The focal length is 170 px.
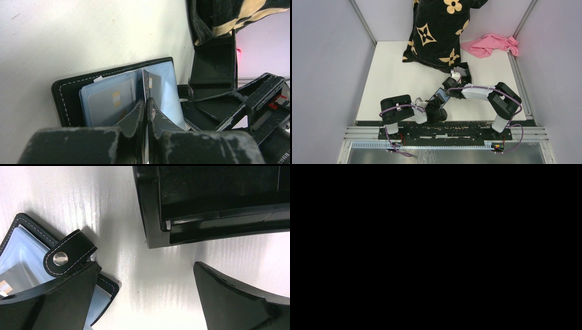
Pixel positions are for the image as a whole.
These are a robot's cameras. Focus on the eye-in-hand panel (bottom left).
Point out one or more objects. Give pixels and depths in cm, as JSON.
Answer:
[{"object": "black tray", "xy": [217, 188], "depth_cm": 13.4}]

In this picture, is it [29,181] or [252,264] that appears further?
[252,264]

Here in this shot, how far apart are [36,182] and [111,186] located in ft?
0.190

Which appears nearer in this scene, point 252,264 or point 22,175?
point 22,175

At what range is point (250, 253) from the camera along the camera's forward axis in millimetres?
150

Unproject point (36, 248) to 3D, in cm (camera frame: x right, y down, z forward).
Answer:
(-8.5, 0.0, 13.6)

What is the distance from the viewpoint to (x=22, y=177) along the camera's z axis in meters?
0.131

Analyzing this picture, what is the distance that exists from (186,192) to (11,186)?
13.4 centimetres

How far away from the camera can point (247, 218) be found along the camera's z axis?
0.104 m

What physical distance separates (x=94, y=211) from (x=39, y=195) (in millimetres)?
43

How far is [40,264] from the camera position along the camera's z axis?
13.6 centimetres

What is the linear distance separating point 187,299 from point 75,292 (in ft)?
0.325

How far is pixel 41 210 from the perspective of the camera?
0.137 m

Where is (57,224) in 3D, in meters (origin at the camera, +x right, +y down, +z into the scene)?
(-0.071, -0.019, 0.141)

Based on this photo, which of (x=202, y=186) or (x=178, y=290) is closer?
(x=202, y=186)

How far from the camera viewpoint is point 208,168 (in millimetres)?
131

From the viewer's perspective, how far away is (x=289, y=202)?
10.1 cm

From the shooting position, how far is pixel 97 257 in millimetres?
148
